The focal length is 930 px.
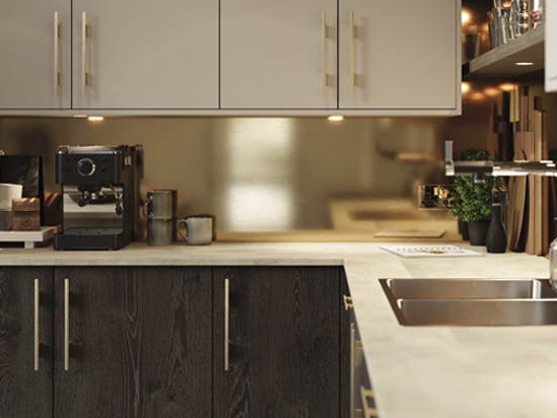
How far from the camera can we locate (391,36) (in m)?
3.38

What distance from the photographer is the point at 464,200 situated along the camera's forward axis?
348cm

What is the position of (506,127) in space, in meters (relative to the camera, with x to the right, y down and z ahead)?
(0.88, -0.32, 3.55)

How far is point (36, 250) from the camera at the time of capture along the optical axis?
11.2 feet

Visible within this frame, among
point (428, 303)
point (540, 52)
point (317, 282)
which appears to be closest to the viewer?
point (428, 303)

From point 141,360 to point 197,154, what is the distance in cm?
96

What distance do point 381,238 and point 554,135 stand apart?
1006 mm

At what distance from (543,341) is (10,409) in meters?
2.11

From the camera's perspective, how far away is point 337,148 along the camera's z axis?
375 cm

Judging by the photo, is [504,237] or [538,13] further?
[504,237]

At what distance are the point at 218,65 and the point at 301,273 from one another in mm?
829

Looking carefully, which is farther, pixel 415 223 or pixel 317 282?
pixel 415 223

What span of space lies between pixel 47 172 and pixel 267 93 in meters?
1.01

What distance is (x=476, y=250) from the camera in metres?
3.42

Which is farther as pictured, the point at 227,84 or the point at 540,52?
the point at 227,84

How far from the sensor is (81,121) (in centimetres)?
378

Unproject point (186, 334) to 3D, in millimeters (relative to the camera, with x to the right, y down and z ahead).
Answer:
(-312, 425, 3156)

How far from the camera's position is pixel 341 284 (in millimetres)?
3139

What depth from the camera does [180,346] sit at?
10.4 feet

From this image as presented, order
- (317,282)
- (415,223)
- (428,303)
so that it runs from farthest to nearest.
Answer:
(415,223)
(317,282)
(428,303)

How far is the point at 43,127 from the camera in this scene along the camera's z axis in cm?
379

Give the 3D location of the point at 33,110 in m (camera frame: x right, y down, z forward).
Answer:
(-0.88, -0.36, 3.43)

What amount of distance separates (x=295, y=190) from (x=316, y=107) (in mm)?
486
